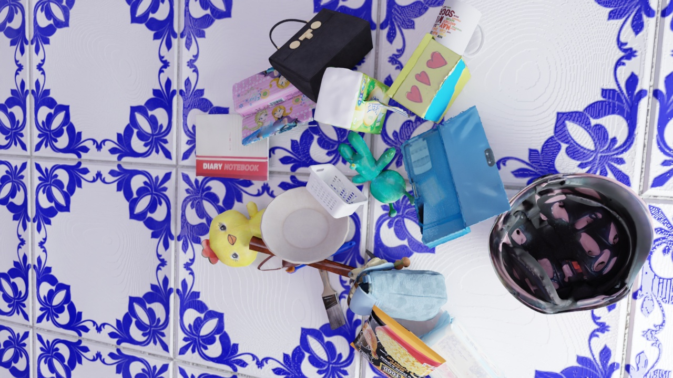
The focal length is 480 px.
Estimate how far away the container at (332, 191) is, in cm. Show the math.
Opposite edges: (310, 166), (354, 211)
Physical span across the line of sight ≈ 13.4 cm
Span in pixels = √((354 − 310)² + (211 − 166)²) = 63 px
Depth = focal length × physical span / span in pixels = 480 × 13.4 / 63 = 102.1 cm
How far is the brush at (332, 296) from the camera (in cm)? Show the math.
Opposite edges: (322, 269), (339, 327)
Physical span across the line of sight ≈ 13.5 cm
Span in pixels = √((339 − 322)² + (327 − 269)²) = 60 px
Depth = focal length × physical span / span in pixels = 480 × 13.5 / 60 = 108.0 cm
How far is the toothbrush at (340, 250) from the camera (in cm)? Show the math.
Opposite edges: (287, 271), (355, 242)
Physical span across the line of sight ≈ 16.6 cm
Span in pixels = √((355 − 287)² + (271 − 242)²) = 74 px
Depth = focal length × physical span / span in pixels = 480 × 16.6 / 74 = 107.7 cm
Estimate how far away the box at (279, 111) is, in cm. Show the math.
Opposite edges: (242, 129), (315, 103)
Physical span across the line of sight ≈ 16.9 cm
Span in pixels = √((315 − 242)² + (129 − 103)²) = 77 px
Depth = focal length × physical span / span in pixels = 480 × 16.9 / 77 = 105.4 cm
